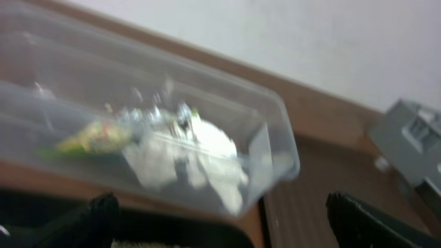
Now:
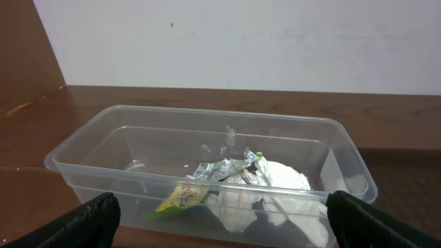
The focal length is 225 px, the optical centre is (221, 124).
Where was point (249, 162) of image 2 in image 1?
[182, 115]
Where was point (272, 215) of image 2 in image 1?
[193, 175]
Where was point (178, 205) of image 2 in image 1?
[87, 148]
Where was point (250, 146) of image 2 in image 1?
[186, 100]
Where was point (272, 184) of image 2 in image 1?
[200, 144]
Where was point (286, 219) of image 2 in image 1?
[206, 181]
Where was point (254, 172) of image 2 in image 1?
[184, 128]
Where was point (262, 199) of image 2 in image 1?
[187, 157]
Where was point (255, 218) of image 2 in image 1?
[174, 175]
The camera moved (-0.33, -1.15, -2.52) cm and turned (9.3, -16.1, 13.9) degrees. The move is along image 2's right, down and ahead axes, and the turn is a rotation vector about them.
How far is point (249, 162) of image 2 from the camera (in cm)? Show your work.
In image 1: (182, 115)
Lens distortion: small
With the camera's turn undone = (182, 115) rotated by (-9.3, 16.1, -13.9) degrees = (249, 153)
Disparity in y = 153 − 162 = -9 px, too small to triangulate
Estimated depth ≈ 29.7 cm
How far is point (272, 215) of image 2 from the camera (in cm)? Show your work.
In image 1: (193, 175)
Lens distortion: small
With the camera's turn undone = (193, 175) rotated by (-9.3, 16.1, -13.9) degrees = (275, 214)
Disparity in x = 275 − 272 = 3 px, too small to triangulate
Estimated depth ≈ 22.4 cm
